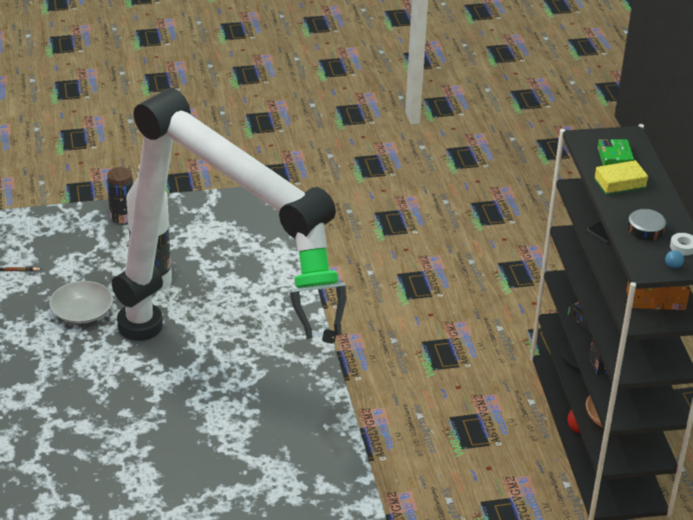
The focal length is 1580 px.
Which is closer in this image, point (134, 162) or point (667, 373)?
point (667, 373)

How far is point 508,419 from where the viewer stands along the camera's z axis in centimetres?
425.6

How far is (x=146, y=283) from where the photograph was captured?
3331 millimetres

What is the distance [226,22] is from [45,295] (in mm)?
2592

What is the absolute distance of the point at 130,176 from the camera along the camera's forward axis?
3662mm

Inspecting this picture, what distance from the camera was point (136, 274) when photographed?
329.9 cm

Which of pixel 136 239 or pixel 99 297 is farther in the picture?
pixel 99 297

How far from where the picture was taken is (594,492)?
12.787 feet

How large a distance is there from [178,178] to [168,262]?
5.298 ft

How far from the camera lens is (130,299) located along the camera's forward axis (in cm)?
333.0

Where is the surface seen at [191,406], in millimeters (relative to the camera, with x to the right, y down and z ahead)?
(-318, 302, 3243)

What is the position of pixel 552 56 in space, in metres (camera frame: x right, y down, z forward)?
(0.753, -0.743, 5.769)

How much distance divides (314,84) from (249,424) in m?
2.553

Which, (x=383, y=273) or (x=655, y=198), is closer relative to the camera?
(x=655, y=198)

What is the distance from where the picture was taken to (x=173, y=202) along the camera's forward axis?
3801 mm

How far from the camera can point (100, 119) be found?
5361 millimetres

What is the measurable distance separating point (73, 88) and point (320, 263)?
275.3cm
